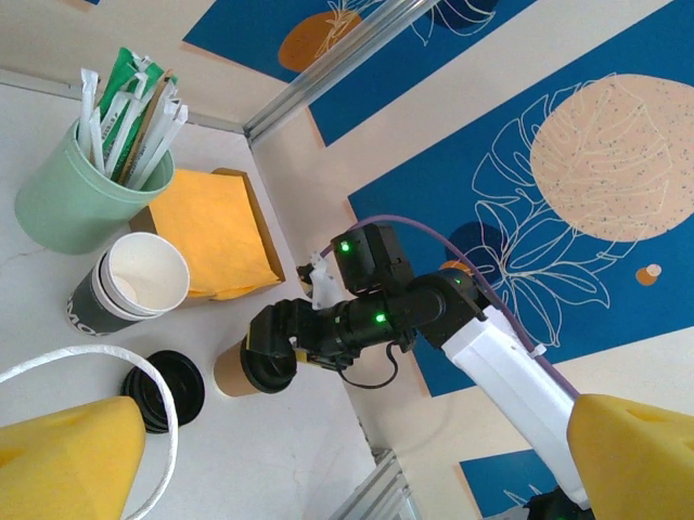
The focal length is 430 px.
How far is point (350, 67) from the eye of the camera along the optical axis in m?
0.816

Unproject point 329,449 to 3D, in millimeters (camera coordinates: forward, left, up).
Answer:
(710, 31, -317)

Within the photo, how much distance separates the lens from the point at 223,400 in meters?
0.591

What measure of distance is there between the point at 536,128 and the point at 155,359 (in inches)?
25.02

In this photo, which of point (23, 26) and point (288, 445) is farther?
point (288, 445)

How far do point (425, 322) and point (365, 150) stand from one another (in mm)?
497

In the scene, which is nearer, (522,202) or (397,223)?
(522,202)

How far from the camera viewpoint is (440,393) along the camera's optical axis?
782 mm

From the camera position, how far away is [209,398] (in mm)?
575

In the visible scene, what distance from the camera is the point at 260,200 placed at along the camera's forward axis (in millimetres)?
838

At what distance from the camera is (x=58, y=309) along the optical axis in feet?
1.549

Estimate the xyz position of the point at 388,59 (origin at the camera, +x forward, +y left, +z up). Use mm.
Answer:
(779, -75, 368)

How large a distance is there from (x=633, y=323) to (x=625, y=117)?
0.300m

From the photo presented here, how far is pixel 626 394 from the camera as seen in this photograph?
0.634 meters

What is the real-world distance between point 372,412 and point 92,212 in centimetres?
63.5

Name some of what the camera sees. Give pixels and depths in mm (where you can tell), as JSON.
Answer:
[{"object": "takeout coffee", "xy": [230, 373], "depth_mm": 564}, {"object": "white bag handle", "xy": [77, 351]}, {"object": "loose black lid", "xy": [187, 387], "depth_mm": 522}]

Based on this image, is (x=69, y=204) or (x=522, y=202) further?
(x=522, y=202)

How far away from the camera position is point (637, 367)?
624 millimetres
